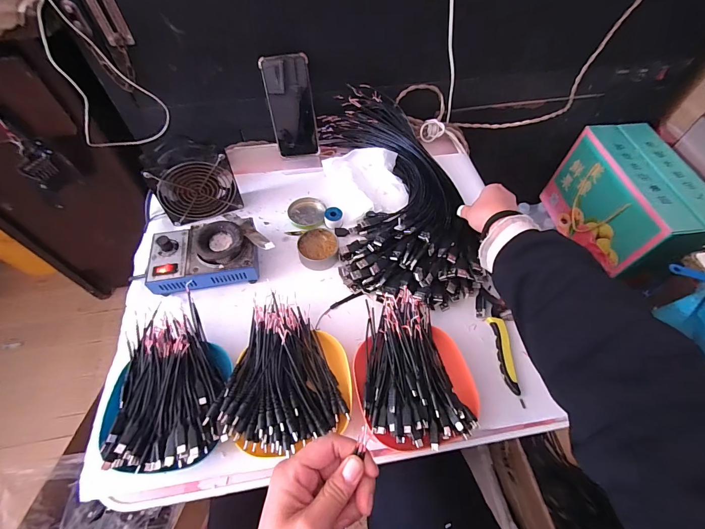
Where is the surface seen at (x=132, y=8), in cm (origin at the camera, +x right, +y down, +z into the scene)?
(-31.4, -36.6, 48.4)

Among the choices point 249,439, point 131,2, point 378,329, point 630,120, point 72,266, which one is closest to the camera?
point 249,439

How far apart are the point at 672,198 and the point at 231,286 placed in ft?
2.79

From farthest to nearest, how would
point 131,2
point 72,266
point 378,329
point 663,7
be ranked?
point 72,266
point 663,7
point 131,2
point 378,329

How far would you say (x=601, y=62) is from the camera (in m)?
0.67

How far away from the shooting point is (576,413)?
0.28 meters

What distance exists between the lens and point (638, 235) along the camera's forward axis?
694 millimetres

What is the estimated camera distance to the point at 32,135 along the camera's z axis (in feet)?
1.90

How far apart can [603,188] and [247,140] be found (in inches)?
31.07

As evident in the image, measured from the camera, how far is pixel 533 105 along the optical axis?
2.315ft

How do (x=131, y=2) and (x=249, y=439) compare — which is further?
(x=131, y=2)

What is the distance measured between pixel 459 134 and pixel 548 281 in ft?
1.48

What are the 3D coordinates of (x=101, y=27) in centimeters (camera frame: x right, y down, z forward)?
(-36.3, -34.3, 48.9)

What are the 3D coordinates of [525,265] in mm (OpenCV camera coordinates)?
(186, 1, 362)

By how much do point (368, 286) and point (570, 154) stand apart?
71.3cm

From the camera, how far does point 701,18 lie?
24.41 inches

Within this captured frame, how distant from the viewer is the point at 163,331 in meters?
0.42

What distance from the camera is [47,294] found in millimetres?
994

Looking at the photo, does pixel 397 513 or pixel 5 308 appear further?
pixel 5 308

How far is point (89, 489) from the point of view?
0.36 meters

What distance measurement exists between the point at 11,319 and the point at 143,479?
95.7 centimetres

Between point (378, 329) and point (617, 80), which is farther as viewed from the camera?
point (617, 80)

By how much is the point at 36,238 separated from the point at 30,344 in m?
0.36
